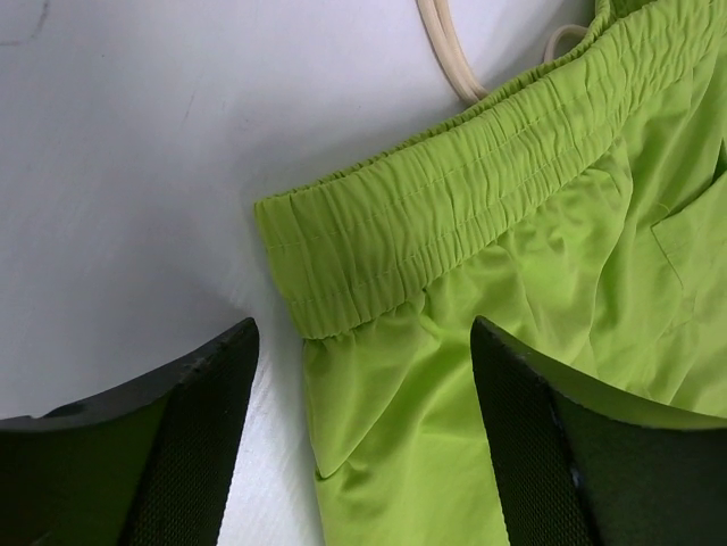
how far till the fingertips are even with the green fabric seen at (545, 228)
I need it in metres. Answer in JSON.
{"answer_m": 0.068}
distance from fingertips to the cream drawstring seen at (449, 57)? I need it in metres. Answer in JSON.
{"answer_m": 0.125}
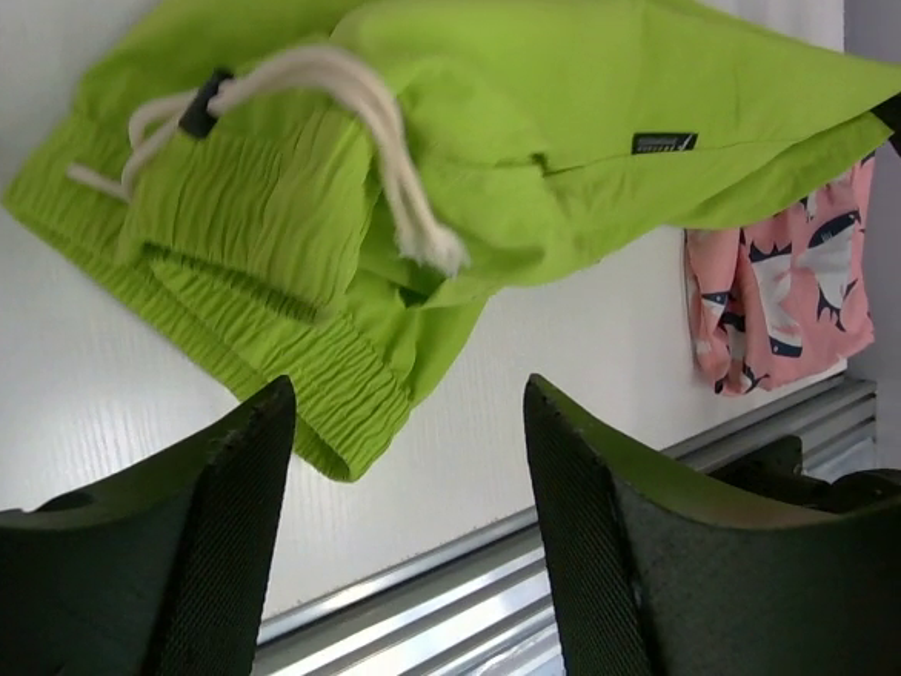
how far till the fingertips are even with the gathered waistband seen at (249, 214)
I need it in metres. Answer in JSON.
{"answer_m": 0.070}
